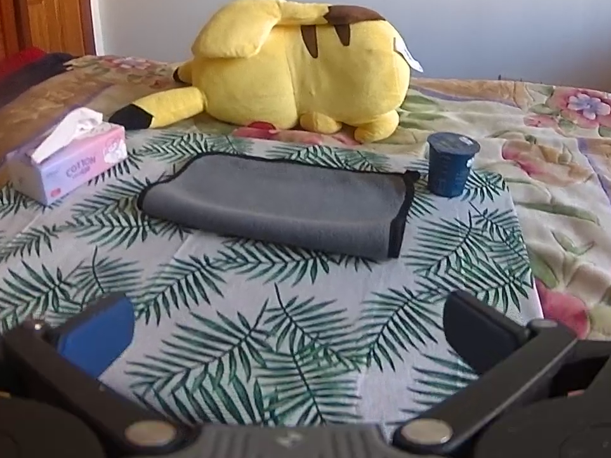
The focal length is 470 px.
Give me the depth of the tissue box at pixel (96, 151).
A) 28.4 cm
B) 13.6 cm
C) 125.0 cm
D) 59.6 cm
D)
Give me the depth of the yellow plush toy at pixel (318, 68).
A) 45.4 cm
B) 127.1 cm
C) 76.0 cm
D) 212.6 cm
C)
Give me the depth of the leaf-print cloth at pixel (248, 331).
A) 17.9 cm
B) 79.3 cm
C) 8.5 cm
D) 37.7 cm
D)
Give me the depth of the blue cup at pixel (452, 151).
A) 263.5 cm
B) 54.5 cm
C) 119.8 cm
B)
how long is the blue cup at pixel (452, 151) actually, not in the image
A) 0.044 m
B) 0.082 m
B)
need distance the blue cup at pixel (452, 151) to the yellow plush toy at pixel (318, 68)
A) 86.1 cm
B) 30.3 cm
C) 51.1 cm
B)
